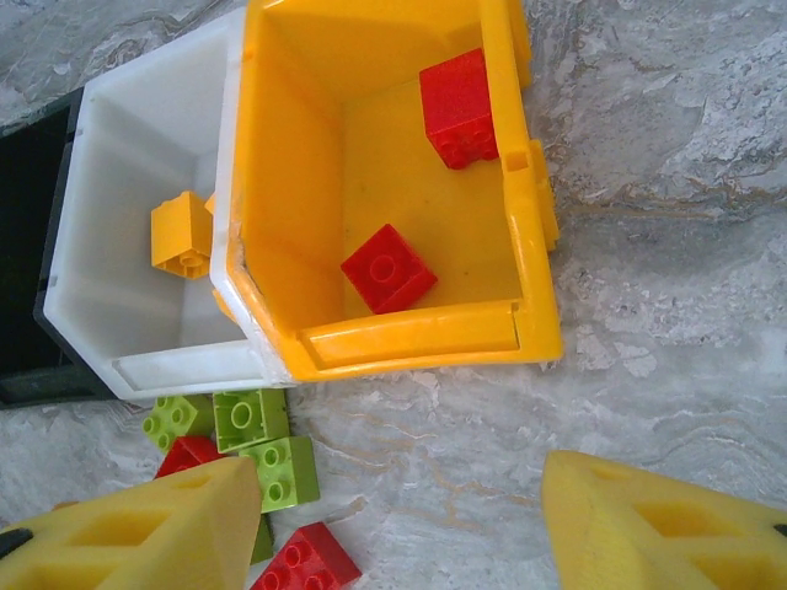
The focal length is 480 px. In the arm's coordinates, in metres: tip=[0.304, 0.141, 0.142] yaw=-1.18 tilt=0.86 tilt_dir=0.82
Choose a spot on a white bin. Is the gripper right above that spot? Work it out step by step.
White bin: pixel (154, 138)
Going straight down, the gripper lands at: (532, 463)
Offset right in the image ≈ -0.206 m
Offset up in the image ≈ 0.199 m
Image right, in the arm's axes = (cos(yaw), sin(yaw)) = (cos(-1.18), sin(-1.18)) = (0.381, -0.925)
Image up, in the arm's axes = (-sin(yaw), cos(yaw)) = (0.925, 0.381)
Move = offset right × image right + offset up × image up = -0.206 × (0.381, -0.925) + 0.199 × (0.925, 0.381) = (0.106, 0.266) m
Goal = tip + move = (0.304, 0.141) + (0.106, 0.266) = (0.410, 0.407) m
Length of the move = √(0.106² + 0.266²) = 0.286 m
Lined up (within 0.02 m)? 0.286 ≥ 0.02, so no
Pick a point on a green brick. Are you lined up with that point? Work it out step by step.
Green brick: pixel (250, 417)
Going straight down, the gripper lands at: (532, 463)
Offset right in the image ≈ -0.140 m
Offset up in the image ≈ 0.025 m
Image right, in the arm's axes = (cos(yaw), sin(yaw)) = (cos(-1.18), sin(-1.18)) = (0.381, -0.925)
Image up, in the arm's axes = (-sin(yaw), cos(yaw)) = (0.925, 0.381)
Move = offset right × image right + offset up × image up = -0.140 × (0.381, -0.925) + 0.025 × (0.925, 0.381) = (-0.030, 0.139) m
Goal = tip + move = (0.304, 0.141) + (-0.030, 0.139) = (0.274, 0.280) m
Length of the move = √((-0.030)² + 0.139²) = 0.142 m
Lined up (within 0.02 m)? 0.142 ≥ 0.02, so no
